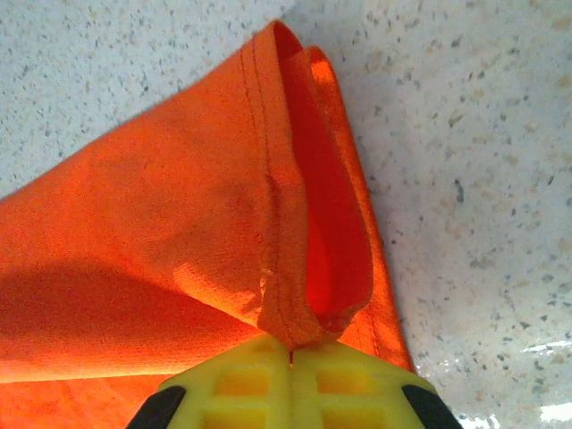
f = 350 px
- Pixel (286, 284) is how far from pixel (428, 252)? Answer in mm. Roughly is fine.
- 65 mm
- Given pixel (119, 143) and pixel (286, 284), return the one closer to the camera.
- Pixel (286, 284)
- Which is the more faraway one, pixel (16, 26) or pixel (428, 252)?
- Pixel (16, 26)
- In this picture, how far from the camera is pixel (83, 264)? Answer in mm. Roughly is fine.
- 163 mm
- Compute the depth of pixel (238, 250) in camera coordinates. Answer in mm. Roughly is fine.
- 110 mm
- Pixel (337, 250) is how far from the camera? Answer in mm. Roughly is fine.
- 113 mm
